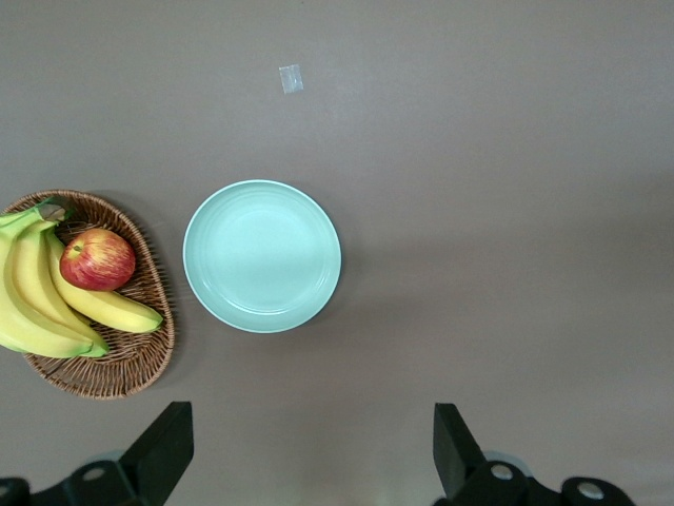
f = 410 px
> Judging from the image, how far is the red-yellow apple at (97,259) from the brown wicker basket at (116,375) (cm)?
19
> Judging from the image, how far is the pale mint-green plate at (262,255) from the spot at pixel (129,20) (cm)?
32
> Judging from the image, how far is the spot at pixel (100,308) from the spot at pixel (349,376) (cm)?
33
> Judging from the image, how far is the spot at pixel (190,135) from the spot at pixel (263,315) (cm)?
25
